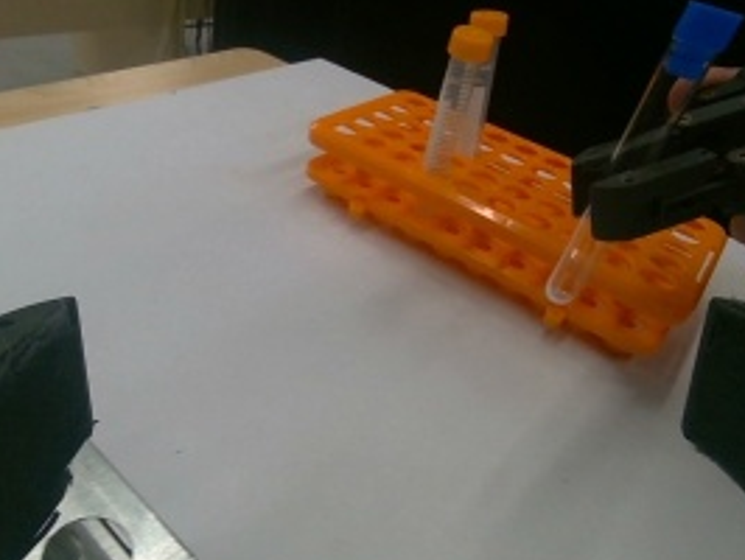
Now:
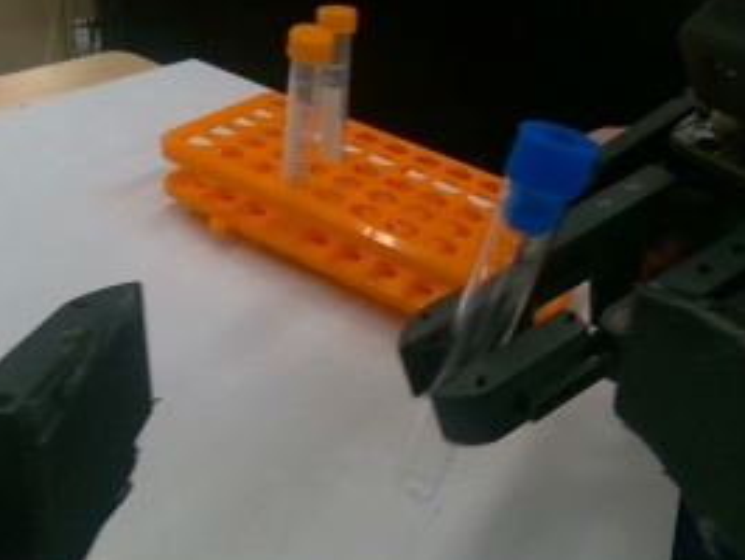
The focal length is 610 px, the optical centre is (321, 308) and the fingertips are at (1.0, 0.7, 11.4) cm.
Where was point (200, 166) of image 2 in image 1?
[344, 152]
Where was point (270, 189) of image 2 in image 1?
[410, 176]
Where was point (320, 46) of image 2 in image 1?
[482, 46]
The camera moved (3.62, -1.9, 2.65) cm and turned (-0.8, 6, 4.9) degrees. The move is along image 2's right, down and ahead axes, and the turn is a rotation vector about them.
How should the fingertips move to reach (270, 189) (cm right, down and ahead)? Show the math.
Same point in image 1: (410, 176)
Lens distortion: small
Without the rotation = (410, 176) rotated by (0.8, -6, -4.9) degrees = (334, 164)
Parallax in x = 334 - 270 = 64 px
Pixels from centre = 334 - 321 = 13 px
Depth = (focal length * move right - pixels from centre * move ahead) / parallax = (610 * 3.62 - 13 * 2.65) / 64 = (2208.2 - 34.45) / 64 = 2173.75 / 64 = 34.0 cm
Right of the camera = (x - centre x) * depth / focal length = (270 - 321) * 34.0 / 610 = -2.8 cm
Down from the camera = (y - centre y) * depth / focal length = (189 - 308) * 34.0 / 610 = -6.6 cm
Offset = (right, down, depth) - fingertips = (-2.8, -6.6, 34.0) - (1.0, 0.7, 11.4) = (-3.8, -7.3, 22.6) cm
Would closing now pinch that exact spot? no
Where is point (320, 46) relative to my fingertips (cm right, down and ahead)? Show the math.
Same point in image 1: (482, 46)
Lens distortion: small
Without the rotation = (482, 46) rotated by (0.8, -6, -4.9) degrees = (393, 31)
Parallax in x = 393 - 320 = 73 px
Pixels from centre = 393 - 321 = 72 px
Depth = (focal length * move right - pixels from centre * move ahead) / parallax = (610 * 3.62 - 72 * 2.65) / 73 = (2208.2 - 190.8) / 73 = 2017.4 / 73 = 27.6 cm
Right of the camera = (x - centre x) * depth / focal length = (320 - 321) * 27.6 / 610 = 0.0 cm
Down from the camera = (y - centre y) * depth / focal length = (46 - 308) * 27.6 / 610 = -11.9 cm
Offset = (right, down, depth) - fingertips = (0.0, -11.9, 27.6) - (1.0, 0.7, 11.4) = (-1.0, -12.6, 16.2) cm
Would closing now pinch that exact spot? no
